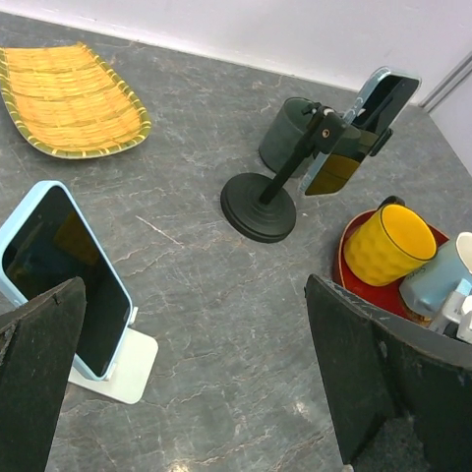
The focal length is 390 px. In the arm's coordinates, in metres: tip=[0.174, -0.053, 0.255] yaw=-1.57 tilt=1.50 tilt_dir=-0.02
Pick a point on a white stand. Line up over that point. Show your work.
White stand: at (125, 385)
Spot straight below the gripper: (102, 409)
Offset right in the image: about 0.016 m
Offset up in the image: about 0.020 m
Image right, in the arm's axes = (cos(yaw), sin(yaw)) = (cos(-1.57), sin(-1.57)) = (0.001, -1.000)
Image up, in the arm's axes = (-sin(yaw), cos(yaw)) = (1.000, 0.001)
Move = offset right * image right + offset up * image up = 0.016 * (0.001, -1.000) + 0.020 * (1.000, 0.001) = (0.020, -0.016) m
Target = tip + move = (0.174, -0.053) + (0.020, -0.016) = (0.194, -0.069) m
Length of the move = sqrt(0.020^2 + (-0.016)^2) = 0.026 m
Lined up to begin with (within 0.02 m)? 0.026 >= 0.02, so no
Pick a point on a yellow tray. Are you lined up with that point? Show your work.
Yellow tray: at (70, 105)
Spot straight below the gripper: (102, 409)
Offset right in the image: about -0.099 m
Offset up in the image: about 0.368 m
Image right, in the arm's axes = (cos(yaw), sin(yaw)) = (cos(-1.57), sin(-1.57)) = (0.001, -1.000)
Image up, in the arm's axes = (-sin(yaw), cos(yaw)) = (1.000, 0.001)
Move = offset right * image right + offset up * image up = -0.099 * (0.001, -1.000) + 0.368 * (1.000, 0.001) = (0.368, 0.099) m
Target = tip + move = (0.174, -0.053) + (0.368, 0.099) = (0.542, 0.046) m
Length of the move = sqrt(0.368^2 + 0.099^2) = 0.381 m
Lined up (within 0.02 m)? 0.381 >= 0.02, so no
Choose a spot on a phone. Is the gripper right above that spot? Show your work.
Phone: at (388, 88)
Spot straight below the gripper: (102, 409)
Offset right in the image: about 0.191 m
Offset up in the image: about 0.245 m
Image right, in the arm's axes = (cos(yaw), sin(yaw)) = (cos(-1.57), sin(-1.57)) = (0.001, -1.000)
Image up, in the arm's axes = (-sin(yaw), cos(yaw)) = (1.000, 0.001)
Move = offset right * image right + offset up * image up = 0.191 * (0.001, -1.000) + 0.245 * (1.000, 0.001) = (0.245, -0.191) m
Target = tip + move = (0.174, -0.053) + (0.245, -0.191) = (0.419, -0.244) m
Length of the move = sqrt(0.245^2 + (-0.191)^2) = 0.311 m
Lined up (within 0.02 m)? 0.311 >= 0.02, so no
